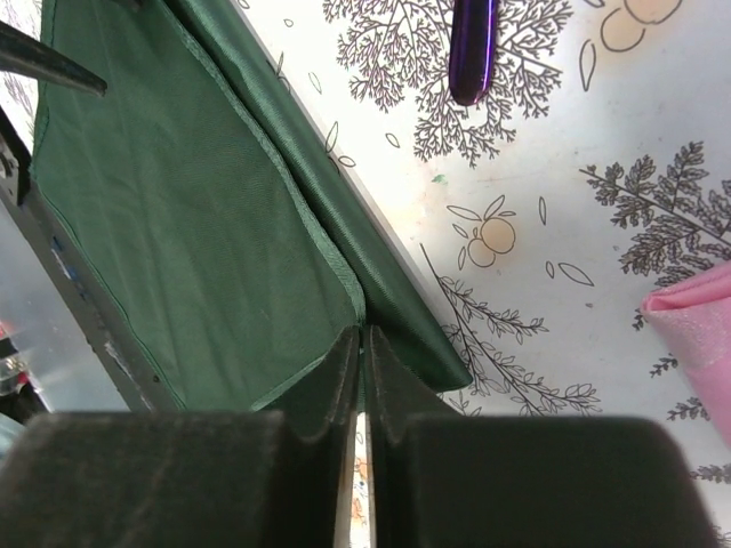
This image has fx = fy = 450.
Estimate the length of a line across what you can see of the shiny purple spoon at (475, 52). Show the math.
True size: about 1.1 cm
Edge pixels: (450, 50), (493, 54)
Size in pixels = sqrt((493 - 450)^2 + (54 - 50)^2) = 43 px
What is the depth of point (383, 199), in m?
0.140
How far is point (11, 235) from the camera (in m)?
0.441
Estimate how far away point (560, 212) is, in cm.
10.9
